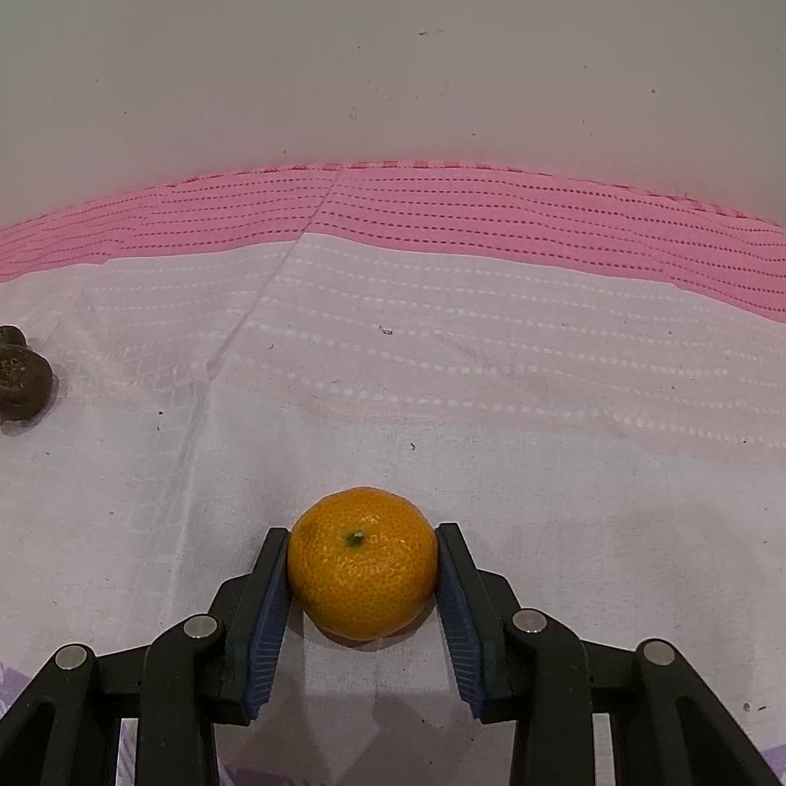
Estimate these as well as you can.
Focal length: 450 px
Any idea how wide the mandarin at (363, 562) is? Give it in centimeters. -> It measures about 3.6cm.
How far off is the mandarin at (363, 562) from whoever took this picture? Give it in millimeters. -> Roughly 97mm.
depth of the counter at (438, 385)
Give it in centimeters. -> Somewhere near 17.0cm.
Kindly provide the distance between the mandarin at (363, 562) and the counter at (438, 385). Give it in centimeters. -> Estimated: 9.1cm.
